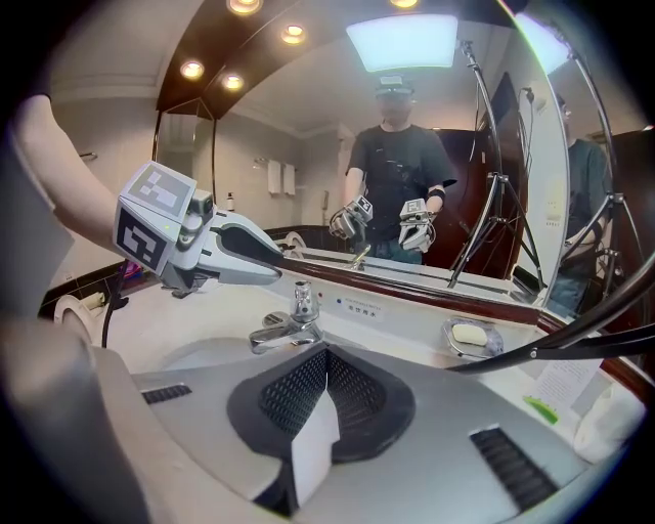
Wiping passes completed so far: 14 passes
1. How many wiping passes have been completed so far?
14 passes
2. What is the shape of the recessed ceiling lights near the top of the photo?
The recessed ceiling lights are round.
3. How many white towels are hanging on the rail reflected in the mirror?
Two white towels are hanging on the rail.
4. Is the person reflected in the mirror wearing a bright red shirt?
No, the shirt is dark.
5. which one closer to camera, the surface at (x=368, y=189) or the chrome faucet at pixel (x=291, y=325)? Tell me briefly.
Closer: the chrome faucet at pixel (x=291, y=325)
6. How far from the camera would you say the surface at (x=325, y=224) is? Answer in a sentence.
It's about 197.8 centimetres away.
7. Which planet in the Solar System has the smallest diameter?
Mercury has the smallest diameter of the planets in the Solar System.
